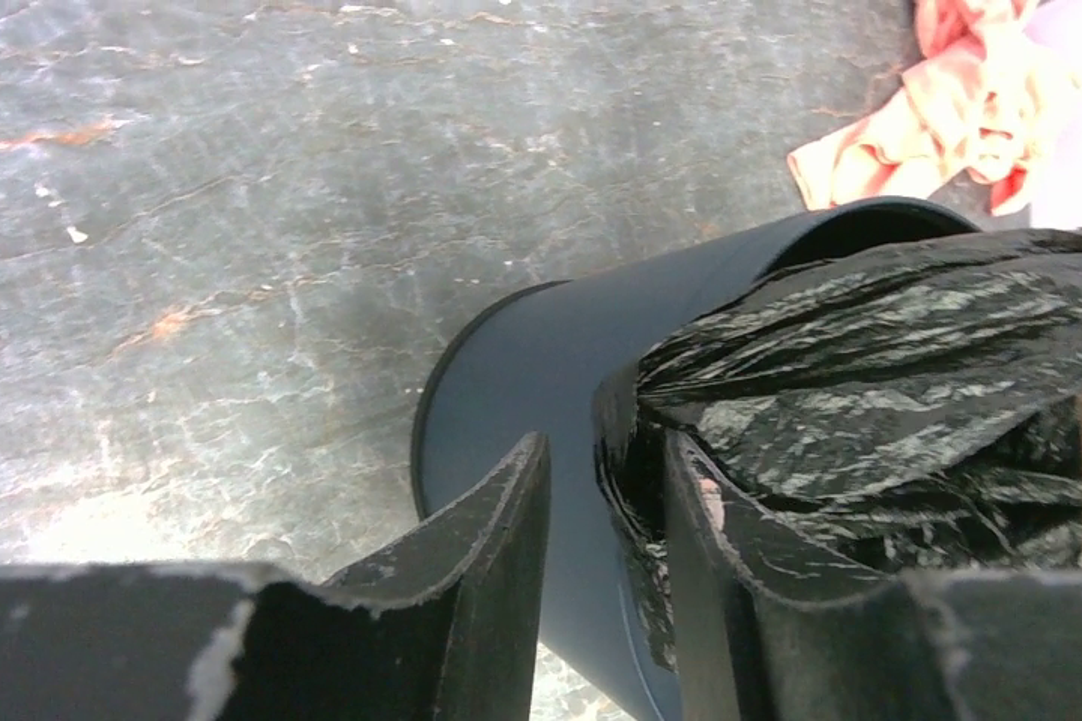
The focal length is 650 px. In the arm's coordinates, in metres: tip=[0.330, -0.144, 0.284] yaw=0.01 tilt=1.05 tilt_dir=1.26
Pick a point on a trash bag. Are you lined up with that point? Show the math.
Trash bag: at (959, 397)
Spot straight below the gripper: (385, 428)
Gap right in the picture ≈ 0.090 m
Gap up in the picture ≈ 0.010 m
Picture right, in the arm's axes = (cos(yaw), sin(yaw)) = (cos(0.01), sin(0.01)) = (1.000, 0.010)
Picture up, in the arm's axes = (-sin(yaw), cos(yaw)) = (-0.010, 1.000)
Move = gap right × picture right + gap up × picture up = 0.090 × (1.000, 0.010) + 0.010 × (-0.010, 1.000) = (0.090, 0.011) m
Goal = tip + move = (0.330, -0.144) + (0.090, 0.011) = (0.420, -0.133) m
Length of the move = √(0.090² + 0.011²) = 0.091 m
Lined up (within 0.02 m)? 0.091 ≥ 0.02, so no
